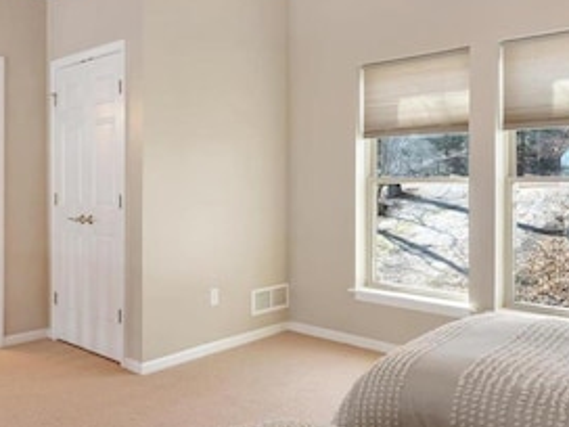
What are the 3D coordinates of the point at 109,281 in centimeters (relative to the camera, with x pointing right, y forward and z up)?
(-119, 415, -46)

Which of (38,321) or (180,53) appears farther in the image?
(38,321)

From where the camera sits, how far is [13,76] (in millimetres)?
4528

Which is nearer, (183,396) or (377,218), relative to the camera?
(183,396)

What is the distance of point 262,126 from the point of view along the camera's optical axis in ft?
15.0

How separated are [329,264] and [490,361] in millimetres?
2651

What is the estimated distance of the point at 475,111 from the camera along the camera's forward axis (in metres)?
3.73

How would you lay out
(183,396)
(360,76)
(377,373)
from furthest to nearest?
1. (360,76)
2. (183,396)
3. (377,373)

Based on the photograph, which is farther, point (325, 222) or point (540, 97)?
point (325, 222)

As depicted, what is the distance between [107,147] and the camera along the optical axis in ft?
13.5

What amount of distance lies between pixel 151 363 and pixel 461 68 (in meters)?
2.87

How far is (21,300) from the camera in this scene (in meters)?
4.65

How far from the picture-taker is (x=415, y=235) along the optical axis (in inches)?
167

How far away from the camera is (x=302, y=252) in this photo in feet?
15.6

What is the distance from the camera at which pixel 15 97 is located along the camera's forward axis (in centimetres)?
455

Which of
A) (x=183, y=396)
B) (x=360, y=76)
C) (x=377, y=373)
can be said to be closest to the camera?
(x=377, y=373)

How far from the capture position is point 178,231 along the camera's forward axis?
4059 mm

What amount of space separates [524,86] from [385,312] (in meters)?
1.85

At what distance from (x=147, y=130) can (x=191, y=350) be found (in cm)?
155

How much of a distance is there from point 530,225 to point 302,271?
1.85m

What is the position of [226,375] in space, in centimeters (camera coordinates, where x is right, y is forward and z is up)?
(-35, 382, -104)

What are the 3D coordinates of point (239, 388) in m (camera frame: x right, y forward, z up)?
(-0.26, 3.60, -1.05)

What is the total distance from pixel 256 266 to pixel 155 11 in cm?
201
